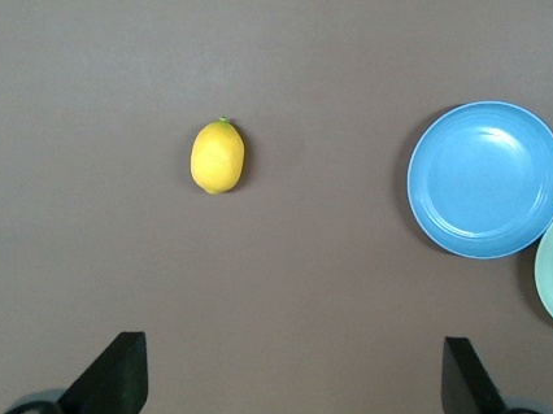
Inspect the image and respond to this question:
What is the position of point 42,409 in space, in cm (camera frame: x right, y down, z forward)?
(-4.9, 4.3, 11.5)

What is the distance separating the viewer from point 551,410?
667 millimetres

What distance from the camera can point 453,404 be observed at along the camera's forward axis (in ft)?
0.449

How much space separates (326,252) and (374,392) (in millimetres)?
206

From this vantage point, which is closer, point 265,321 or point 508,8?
point 508,8

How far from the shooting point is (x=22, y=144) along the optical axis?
2.224ft

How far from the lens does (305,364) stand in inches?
27.29

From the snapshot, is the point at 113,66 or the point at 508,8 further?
the point at 113,66

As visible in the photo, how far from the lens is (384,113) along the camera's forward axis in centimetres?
62.3

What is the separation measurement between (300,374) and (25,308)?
14.98 inches

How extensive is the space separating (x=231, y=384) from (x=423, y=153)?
15.89 inches

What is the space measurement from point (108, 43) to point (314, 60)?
0.261 metres

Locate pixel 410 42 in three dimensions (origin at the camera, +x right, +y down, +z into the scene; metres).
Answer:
(0.168, -0.206, 0.604)

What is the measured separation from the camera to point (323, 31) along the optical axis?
0.613 metres

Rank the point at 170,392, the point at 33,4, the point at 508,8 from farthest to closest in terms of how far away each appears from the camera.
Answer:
the point at 170,392 > the point at 33,4 > the point at 508,8

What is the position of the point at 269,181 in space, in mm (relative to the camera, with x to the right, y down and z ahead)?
(-8, -34, 654)

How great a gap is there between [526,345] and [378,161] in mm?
320

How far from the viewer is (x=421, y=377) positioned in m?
0.679

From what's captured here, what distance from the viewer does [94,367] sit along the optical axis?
0.440 feet

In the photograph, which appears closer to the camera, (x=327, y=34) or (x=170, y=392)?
(x=327, y=34)

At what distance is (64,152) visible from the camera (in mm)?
674

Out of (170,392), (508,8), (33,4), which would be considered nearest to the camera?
(508,8)

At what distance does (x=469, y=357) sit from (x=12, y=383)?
0.759 meters
